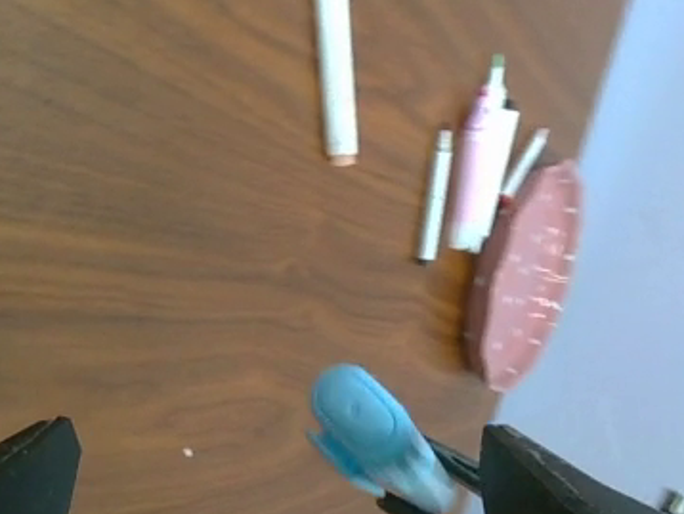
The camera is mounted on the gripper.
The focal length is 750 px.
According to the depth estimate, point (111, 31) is 243 mm from the camera.
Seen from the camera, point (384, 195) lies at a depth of 420 mm.
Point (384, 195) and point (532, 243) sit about 251 mm from each other.
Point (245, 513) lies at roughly 379 mm from the camera.
